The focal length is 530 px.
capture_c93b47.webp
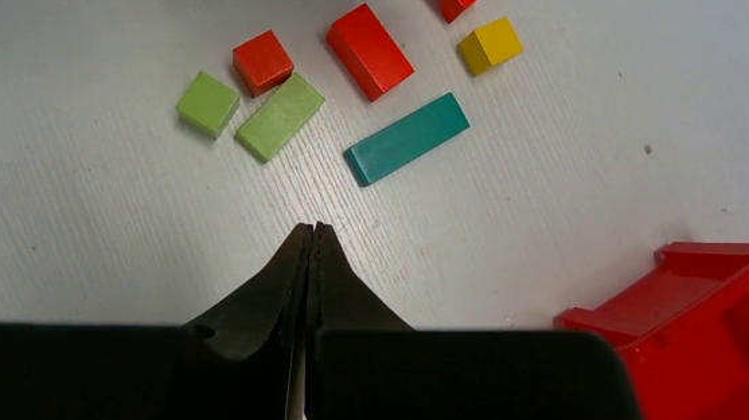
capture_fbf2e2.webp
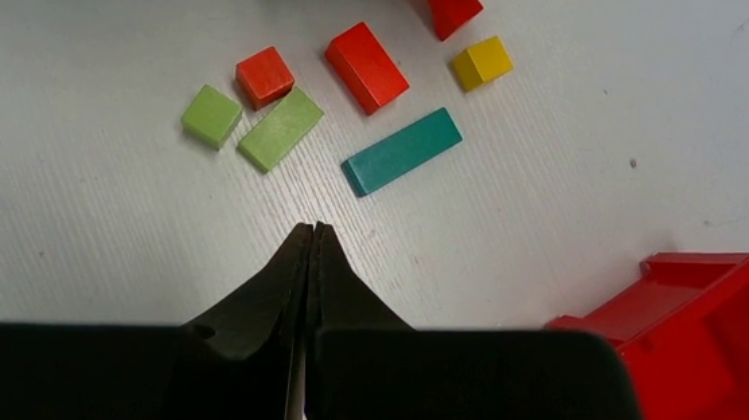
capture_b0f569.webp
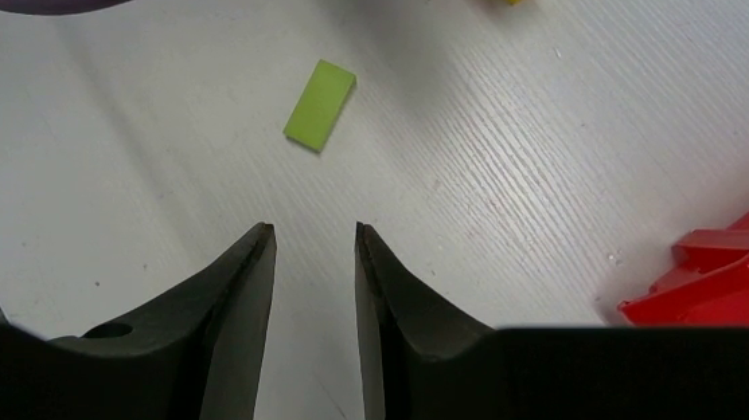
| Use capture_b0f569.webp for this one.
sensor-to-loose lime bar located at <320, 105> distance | 315 mm |
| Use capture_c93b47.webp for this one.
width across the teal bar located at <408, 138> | 26 mm |
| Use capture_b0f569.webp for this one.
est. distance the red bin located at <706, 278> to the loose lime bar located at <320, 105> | 210 mm |
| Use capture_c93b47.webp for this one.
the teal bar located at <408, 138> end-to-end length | 78 mm |
